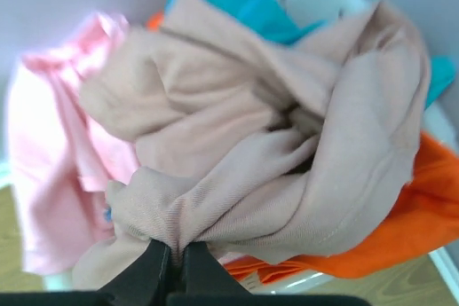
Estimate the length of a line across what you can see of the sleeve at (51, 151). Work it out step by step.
True span ~ 17.0 cm
Edges: (41, 73), (68, 268)
Span in the image = sqrt((68 - 41)**2 + (268 - 73)**2) = 197 px
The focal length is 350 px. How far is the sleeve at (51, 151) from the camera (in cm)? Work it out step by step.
Distance = focal length * true span / span in the image = 350 * 17.0 / 197 = 30.2 cm
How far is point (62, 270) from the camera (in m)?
0.296
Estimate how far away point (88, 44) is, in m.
0.310
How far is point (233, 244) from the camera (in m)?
0.127
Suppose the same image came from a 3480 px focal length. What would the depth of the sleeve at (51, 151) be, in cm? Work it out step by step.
Distance = focal length * true span / span in the image = 3480 * 17.0 / 197 = 300.3 cm
